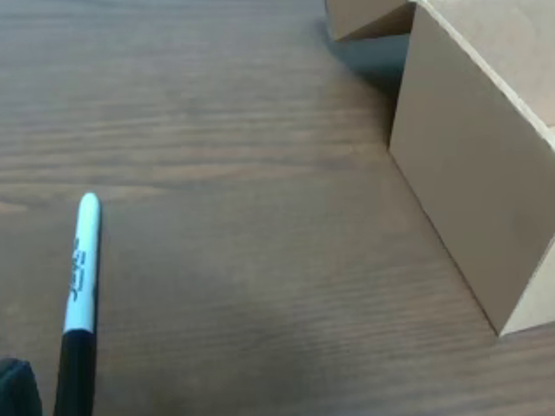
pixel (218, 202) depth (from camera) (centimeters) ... 31.7
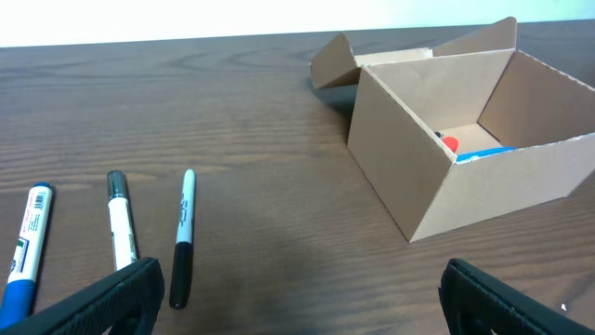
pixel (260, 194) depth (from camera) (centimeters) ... 29.5
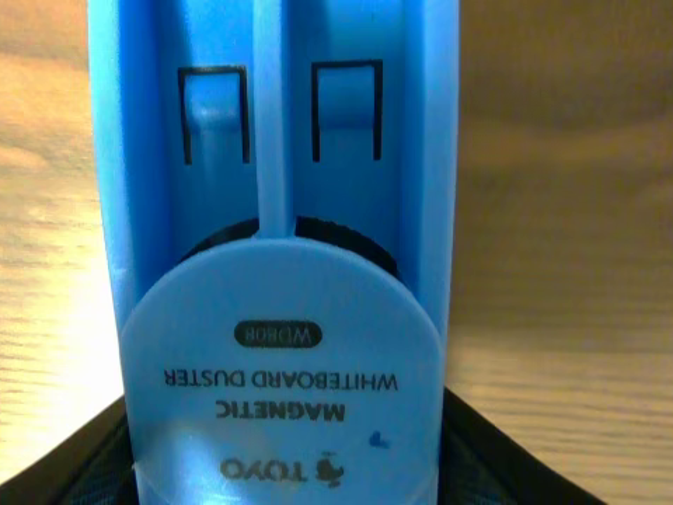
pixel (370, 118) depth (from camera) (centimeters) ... 7.9
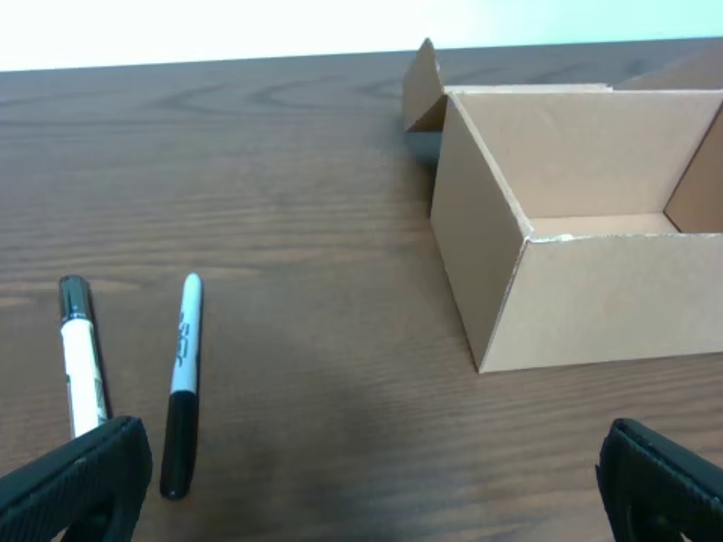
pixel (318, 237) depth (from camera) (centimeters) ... 34.6
